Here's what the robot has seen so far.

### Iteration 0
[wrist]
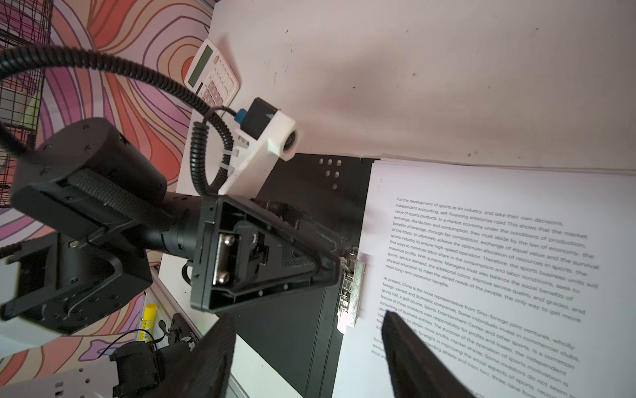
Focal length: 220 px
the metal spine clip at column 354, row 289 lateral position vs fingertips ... right 62 mm

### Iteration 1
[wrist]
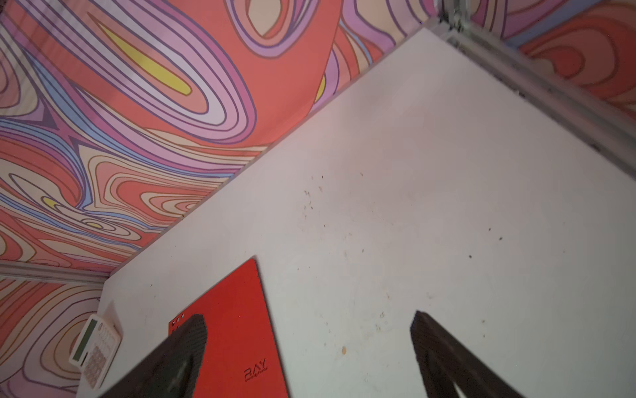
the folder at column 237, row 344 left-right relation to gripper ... left
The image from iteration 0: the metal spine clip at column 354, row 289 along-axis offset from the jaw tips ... 135 mm
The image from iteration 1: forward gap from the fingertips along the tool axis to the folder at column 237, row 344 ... 166 mm
